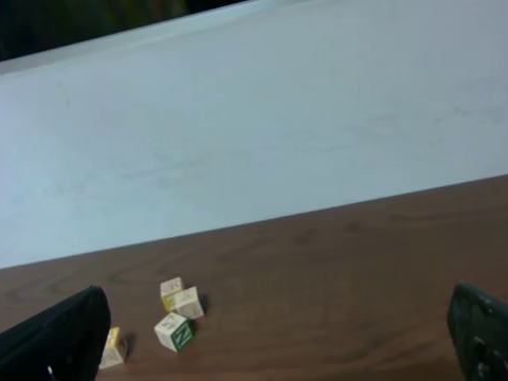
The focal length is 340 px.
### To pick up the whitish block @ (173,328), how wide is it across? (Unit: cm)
The whitish block @ (173,328): about 4.3 cm.

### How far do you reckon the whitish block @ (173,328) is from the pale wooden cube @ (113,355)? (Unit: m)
It comes to 0.077 m.

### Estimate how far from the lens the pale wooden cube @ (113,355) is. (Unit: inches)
Roughly 15.9 in.

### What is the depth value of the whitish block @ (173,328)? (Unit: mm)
407 mm, roughly.

